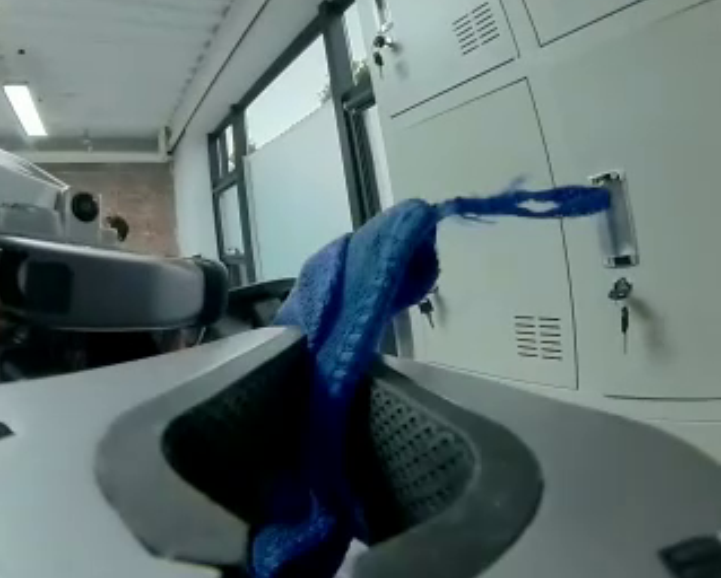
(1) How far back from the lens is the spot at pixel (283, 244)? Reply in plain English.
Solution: The depth is 2.74 m.
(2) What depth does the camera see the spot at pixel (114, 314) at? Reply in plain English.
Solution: Approximately 0.10 m.
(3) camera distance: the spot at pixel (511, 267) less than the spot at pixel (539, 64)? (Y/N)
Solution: N
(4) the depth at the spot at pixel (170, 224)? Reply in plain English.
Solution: 4.29 m from the camera.
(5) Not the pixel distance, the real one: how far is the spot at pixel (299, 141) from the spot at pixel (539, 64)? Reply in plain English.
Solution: Roughly 2.17 m.
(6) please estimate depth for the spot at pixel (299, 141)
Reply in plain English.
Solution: The spot at pixel (299, 141) sits about 2.26 m away.
